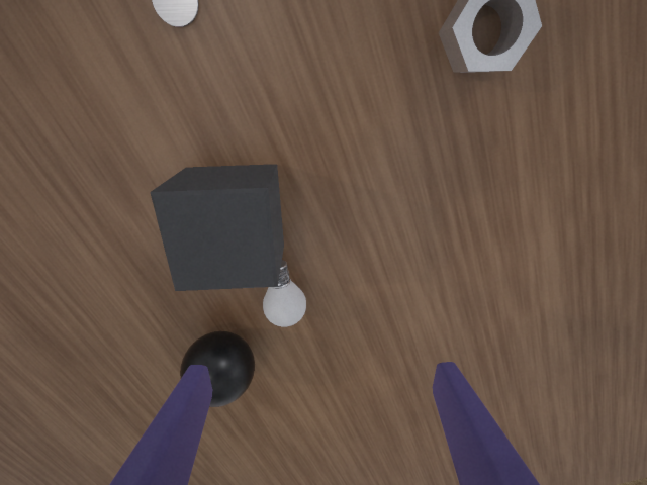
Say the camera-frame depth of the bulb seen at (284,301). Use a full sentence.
From where the picture was taken, the bulb seen at (284,301) is about 18.5 cm away.
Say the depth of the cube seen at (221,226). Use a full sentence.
From where the picture was taken, the cube seen at (221,226) is about 13.9 cm away.
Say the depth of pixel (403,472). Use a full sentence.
From where the picture was taken, pixel (403,472) is about 29.1 cm away.
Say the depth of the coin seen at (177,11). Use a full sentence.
From where the picture was taken, the coin seen at (177,11) is about 14.4 cm away.
